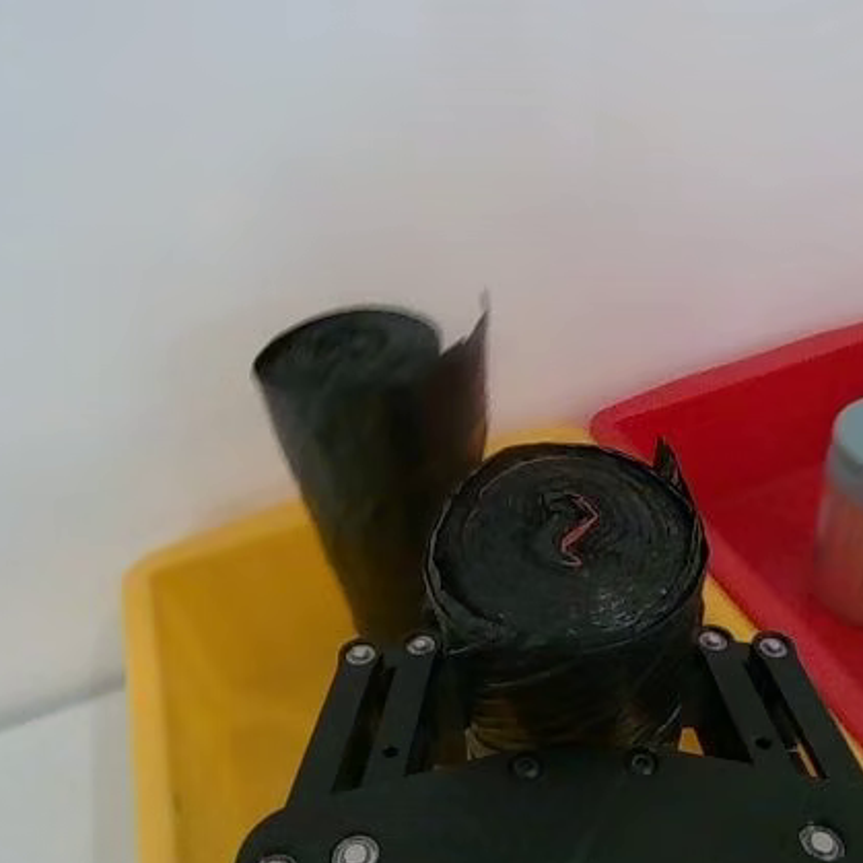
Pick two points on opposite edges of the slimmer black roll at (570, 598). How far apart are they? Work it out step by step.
Actual size ~ 4.7 cm
Edge pixels: (429, 598), (701, 598)
Size in the image = 701 - 429 = 272 px
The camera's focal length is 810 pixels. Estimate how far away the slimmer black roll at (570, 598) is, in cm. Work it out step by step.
Distance = focal length * actual size / size in the image = 810 * 4.7 / 272 = 14.0 cm
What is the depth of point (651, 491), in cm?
15.1
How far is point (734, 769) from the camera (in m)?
0.115
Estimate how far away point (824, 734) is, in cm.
13.5
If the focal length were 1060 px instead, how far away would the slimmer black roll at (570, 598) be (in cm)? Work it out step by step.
Distance = focal length * actual size / size in the image = 1060 * 4.7 / 272 = 18.3 cm
